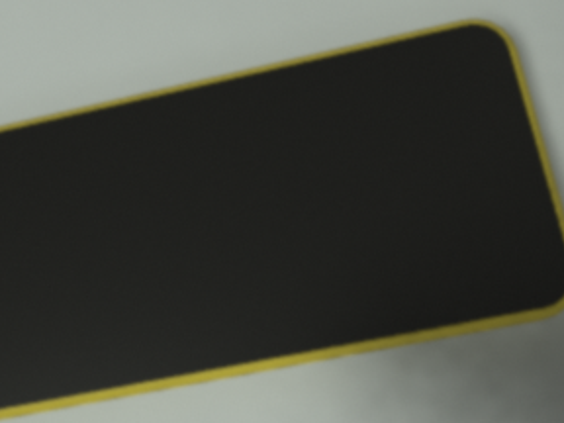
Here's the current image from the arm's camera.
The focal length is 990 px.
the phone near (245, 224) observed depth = 0.239 meters
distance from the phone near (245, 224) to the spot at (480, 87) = 0.064 meters
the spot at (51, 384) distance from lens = 0.235 meters
